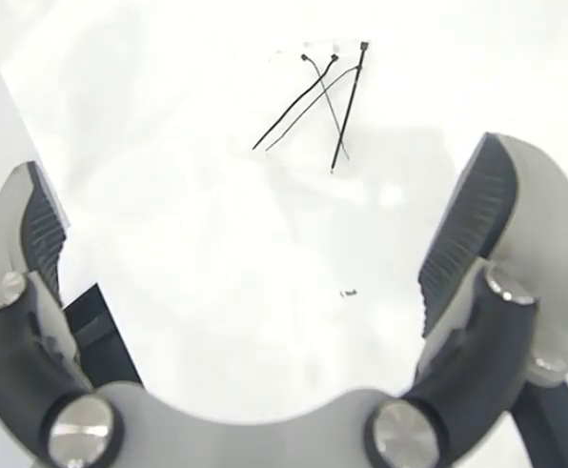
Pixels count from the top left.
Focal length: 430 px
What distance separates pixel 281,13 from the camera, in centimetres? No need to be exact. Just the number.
31

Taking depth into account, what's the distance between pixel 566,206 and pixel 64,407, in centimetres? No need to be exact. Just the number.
9

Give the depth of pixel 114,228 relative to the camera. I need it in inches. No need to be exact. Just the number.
15

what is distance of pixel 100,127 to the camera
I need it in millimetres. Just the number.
383

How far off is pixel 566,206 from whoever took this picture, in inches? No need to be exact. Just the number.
3

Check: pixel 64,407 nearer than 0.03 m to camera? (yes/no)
No.

